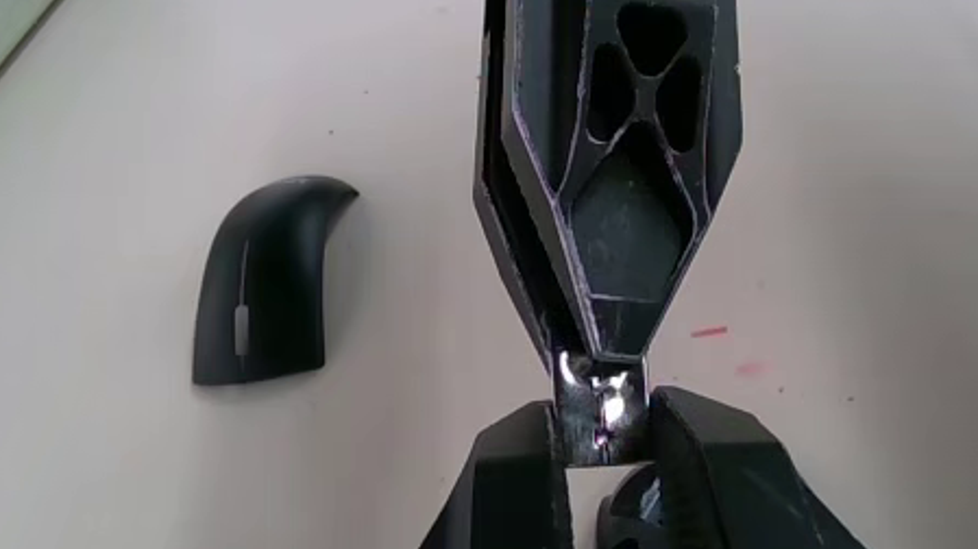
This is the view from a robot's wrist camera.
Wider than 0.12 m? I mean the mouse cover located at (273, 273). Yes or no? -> No.
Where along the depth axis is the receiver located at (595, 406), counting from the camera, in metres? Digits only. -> 0.10
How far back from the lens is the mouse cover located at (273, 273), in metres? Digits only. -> 0.33
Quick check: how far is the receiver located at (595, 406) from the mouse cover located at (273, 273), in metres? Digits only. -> 0.26
